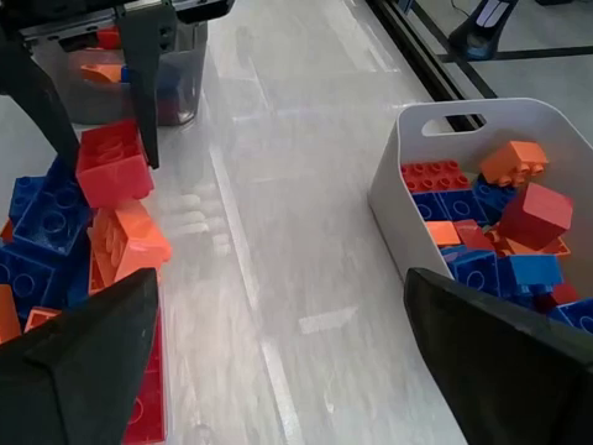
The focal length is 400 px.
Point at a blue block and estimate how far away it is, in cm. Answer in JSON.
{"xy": [581, 314], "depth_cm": 25.0}
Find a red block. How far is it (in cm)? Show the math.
Position in the image: (538, 214)
Endpoints: (525, 244), (549, 189)
Size in pixels = sqrt((549 - 525)^2 + (244 - 189)^2) = 60 px
Real size: about 4.2 cm
Depth = focal length * real size / size in pixels = 400 * 4.2 / 60 = 28.0 cm
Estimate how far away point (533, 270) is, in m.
0.252
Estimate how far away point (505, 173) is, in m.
0.315
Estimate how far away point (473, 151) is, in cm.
33.7
